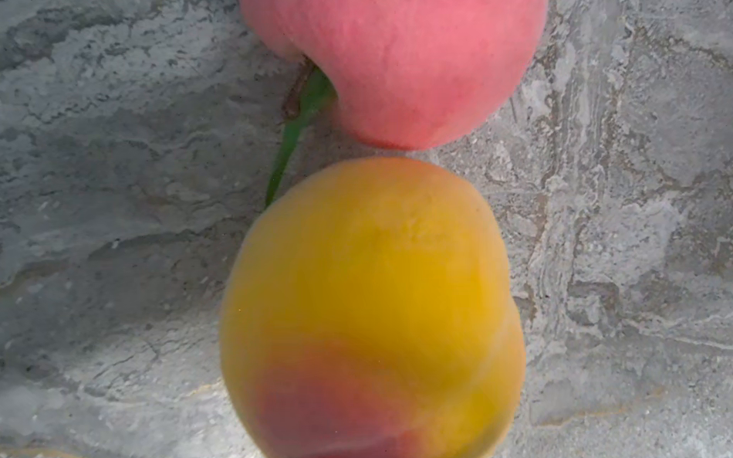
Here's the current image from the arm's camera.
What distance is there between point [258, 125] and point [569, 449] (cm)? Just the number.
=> 16.6
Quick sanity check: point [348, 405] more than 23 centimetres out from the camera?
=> nope
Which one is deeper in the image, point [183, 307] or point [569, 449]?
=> point [569, 449]
